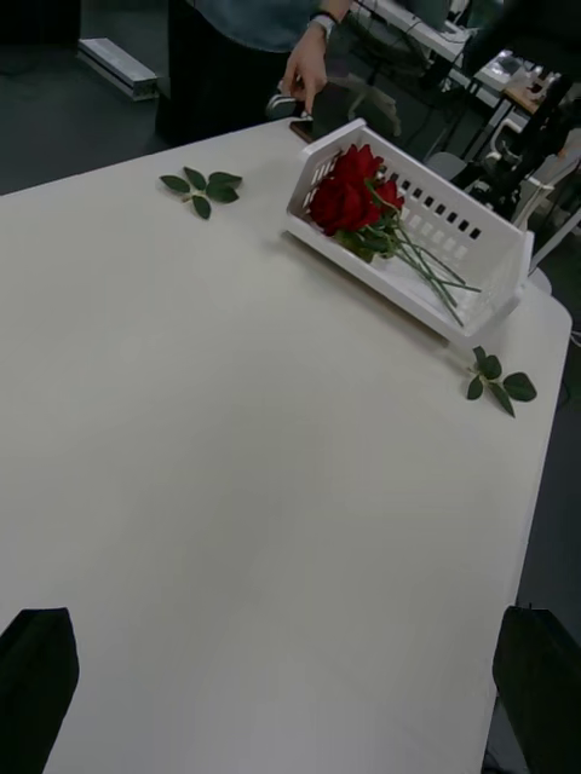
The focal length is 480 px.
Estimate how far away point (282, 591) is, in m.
0.401
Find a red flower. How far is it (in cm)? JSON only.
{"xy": [387, 191], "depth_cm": 80.5}
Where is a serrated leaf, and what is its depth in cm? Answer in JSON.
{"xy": [519, 385], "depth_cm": 71.1}
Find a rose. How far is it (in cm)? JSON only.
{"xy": [333, 206], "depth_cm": 67.4}
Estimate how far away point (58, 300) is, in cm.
49.5
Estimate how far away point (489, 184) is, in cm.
112.7
